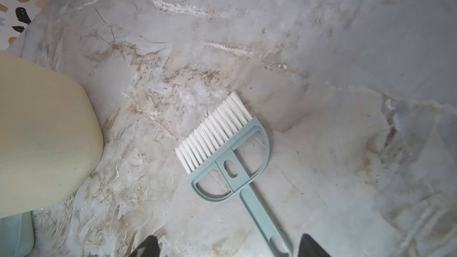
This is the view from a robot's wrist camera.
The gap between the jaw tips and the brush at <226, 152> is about 112 mm.
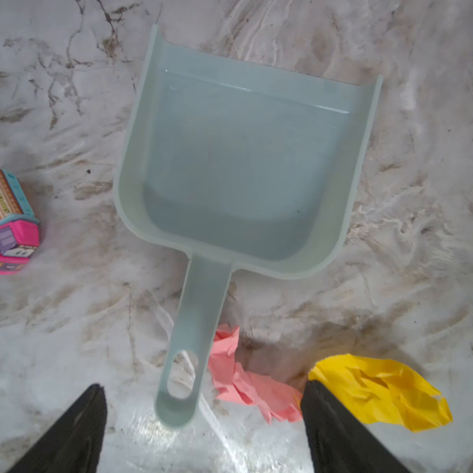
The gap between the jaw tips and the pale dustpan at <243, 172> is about 115 mm.
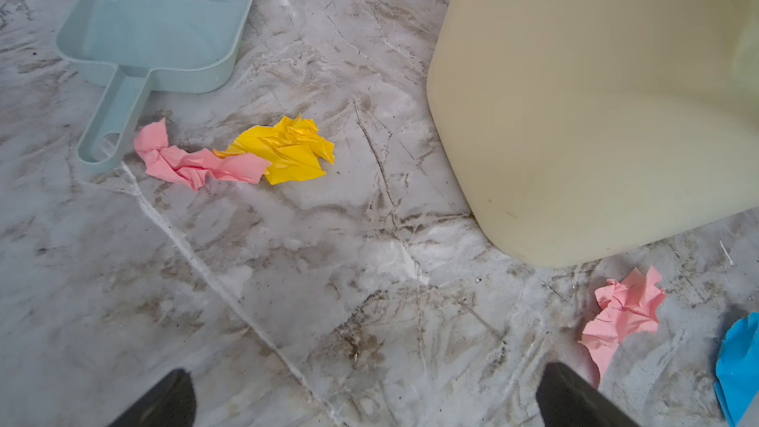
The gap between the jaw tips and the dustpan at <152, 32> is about 305 mm.
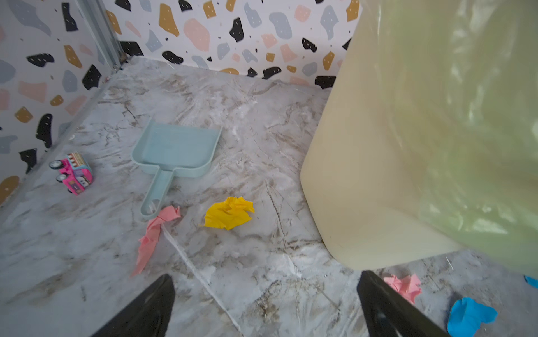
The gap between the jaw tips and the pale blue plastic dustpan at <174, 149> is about 296 mm.
